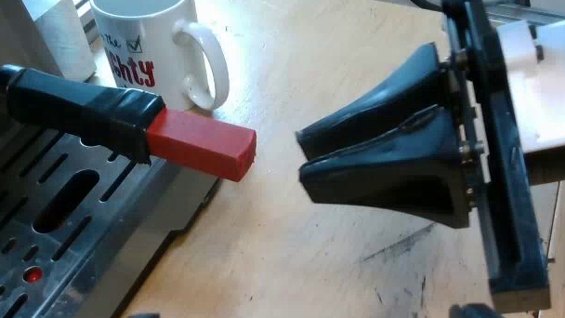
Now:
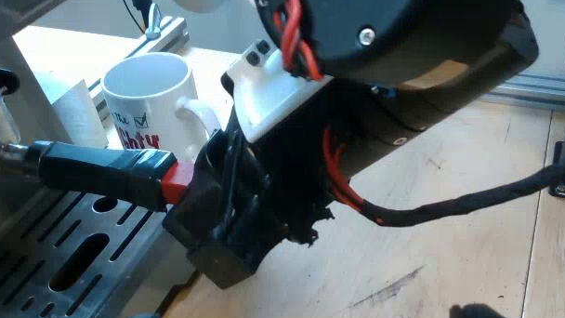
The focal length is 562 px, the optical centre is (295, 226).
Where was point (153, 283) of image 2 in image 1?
[149, 227]
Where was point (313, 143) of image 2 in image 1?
moved
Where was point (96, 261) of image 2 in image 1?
[85, 201]
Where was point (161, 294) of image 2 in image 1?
[157, 239]
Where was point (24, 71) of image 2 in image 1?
out of view
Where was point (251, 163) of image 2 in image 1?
moved
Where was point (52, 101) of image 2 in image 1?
[35, 19]
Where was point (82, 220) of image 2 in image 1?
[69, 155]
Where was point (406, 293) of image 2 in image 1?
[421, 248]
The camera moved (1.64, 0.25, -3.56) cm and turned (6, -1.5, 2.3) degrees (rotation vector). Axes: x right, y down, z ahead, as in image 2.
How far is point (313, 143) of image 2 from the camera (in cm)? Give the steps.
Match in image 1: it moved, so can't triangulate
Depth ≈ 26.1 cm
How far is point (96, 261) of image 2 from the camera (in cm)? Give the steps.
Match in image 1: (85, 201)
Lens distortion: small
Without the rotation = (85, 201) rotated by (-6, 1.5, -2.3) degrees = (102, 268)
Parallax in y = 268 - 261 = 7 px, too small to triangulate
Depth ≈ 39.5 cm
